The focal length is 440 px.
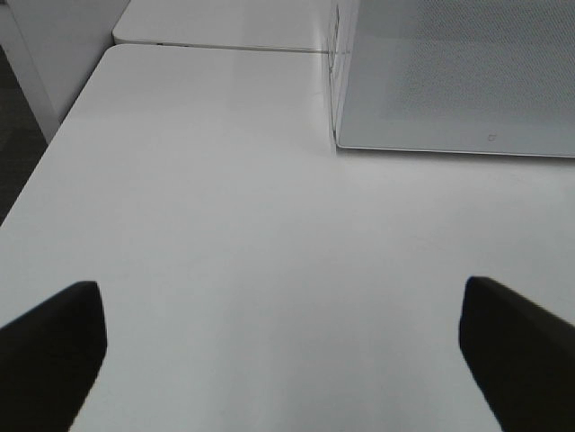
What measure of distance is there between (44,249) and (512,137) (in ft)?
1.615

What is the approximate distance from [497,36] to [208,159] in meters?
0.316

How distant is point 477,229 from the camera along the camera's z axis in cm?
44.5

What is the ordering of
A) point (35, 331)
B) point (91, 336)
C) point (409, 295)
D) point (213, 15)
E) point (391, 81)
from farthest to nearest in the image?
point (213, 15) > point (391, 81) > point (409, 295) > point (91, 336) > point (35, 331)

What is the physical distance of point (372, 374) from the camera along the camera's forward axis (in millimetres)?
349

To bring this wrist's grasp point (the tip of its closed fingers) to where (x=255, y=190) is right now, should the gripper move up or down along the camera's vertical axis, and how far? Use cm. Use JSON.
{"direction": "up", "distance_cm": 3.8}

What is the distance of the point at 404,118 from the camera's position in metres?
0.471

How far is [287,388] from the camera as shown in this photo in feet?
1.119

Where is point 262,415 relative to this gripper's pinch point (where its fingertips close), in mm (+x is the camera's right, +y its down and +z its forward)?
(-17, 129, 207)

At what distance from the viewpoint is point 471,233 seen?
441 mm

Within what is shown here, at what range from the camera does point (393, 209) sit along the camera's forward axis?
0.462 meters

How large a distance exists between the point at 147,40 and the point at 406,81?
0.433 metres

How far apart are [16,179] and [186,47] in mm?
1033

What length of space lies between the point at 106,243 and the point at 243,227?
5.23 inches

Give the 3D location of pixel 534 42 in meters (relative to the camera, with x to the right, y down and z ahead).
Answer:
(0.223, -0.138, 0.403)

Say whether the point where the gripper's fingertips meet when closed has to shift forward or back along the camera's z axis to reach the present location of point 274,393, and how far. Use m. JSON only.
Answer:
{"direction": "forward", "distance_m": 0.218}

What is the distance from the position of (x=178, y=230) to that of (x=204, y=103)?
21.1 centimetres

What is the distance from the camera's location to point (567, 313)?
385mm

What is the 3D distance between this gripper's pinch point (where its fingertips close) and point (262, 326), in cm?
26.7

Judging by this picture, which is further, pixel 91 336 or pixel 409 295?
pixel 409 295

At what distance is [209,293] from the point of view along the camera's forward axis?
39.5cm

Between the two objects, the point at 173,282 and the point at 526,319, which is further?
the point at 173,282

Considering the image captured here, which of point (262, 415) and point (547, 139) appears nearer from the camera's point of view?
point (262, 415)

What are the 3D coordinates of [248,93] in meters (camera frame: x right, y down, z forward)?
(-0.050, -0.139, 0.598)

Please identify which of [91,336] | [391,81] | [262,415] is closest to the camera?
[91,336]

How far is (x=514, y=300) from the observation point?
10.3cm

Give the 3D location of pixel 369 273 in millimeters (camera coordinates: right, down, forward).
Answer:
(78, 71, 410)
